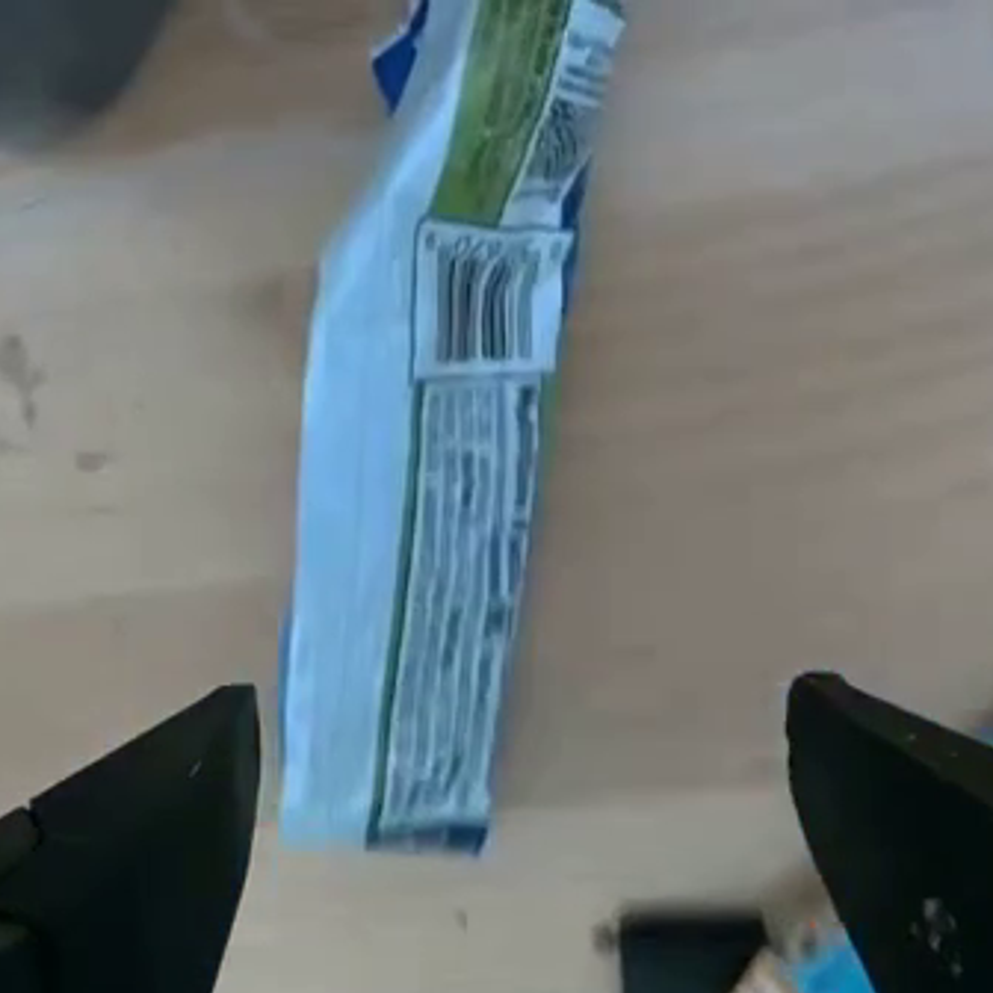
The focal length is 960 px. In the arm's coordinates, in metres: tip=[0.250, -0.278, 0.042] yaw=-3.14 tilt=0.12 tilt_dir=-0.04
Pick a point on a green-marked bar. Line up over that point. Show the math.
Green-marked bar: pixel (435, 533)
Going straight down, the gripper lands at: (523, 613)
Offset right in the image ≈ -0.012 m
Offset up in the image ≈ 0.013 m
Image right, in the arm's axes = (cos(yaw), sin(yaw)) = (cos(-3.14), sin(-3.14)) = (-1.000, -0.002)
Image up, in the arm's axes = (-sin(yaw), cos(yaw)) = (0.002, -1.000)
Move = offset right × image right + offset up × image up = -0.012 × (-1.000, -0.002) + 0.013 × (0.002, -1.000) = (0.012, -0.013) m
Goal = tip + move = (0.250, -0.278) + (0.012, -0.013) = (0.262, -0.291) m
Length of the move = √(0.012² + (-0.013)²) = 0.018 m
Lined up before the move (within 0.02 m)? 0.018 < 0.02, so yes
